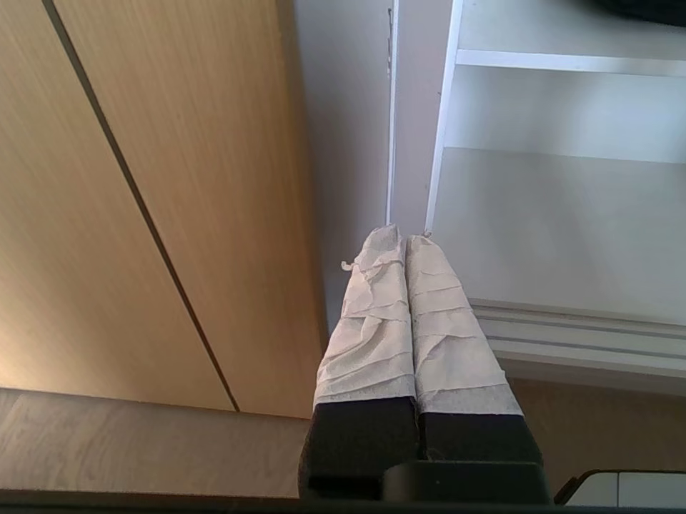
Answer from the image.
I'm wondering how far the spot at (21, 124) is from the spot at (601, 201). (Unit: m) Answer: Straight line: 1.019 m.
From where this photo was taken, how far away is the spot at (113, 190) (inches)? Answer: Depth: 17.1 in.
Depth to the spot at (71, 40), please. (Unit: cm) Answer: 33.2 cm or so.
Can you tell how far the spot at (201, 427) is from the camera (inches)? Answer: That's 30.1 in.
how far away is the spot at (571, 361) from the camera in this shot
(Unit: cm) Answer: The camera is 77.3 cm from the spot at (571, 361).
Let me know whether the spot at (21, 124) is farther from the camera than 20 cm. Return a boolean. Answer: true
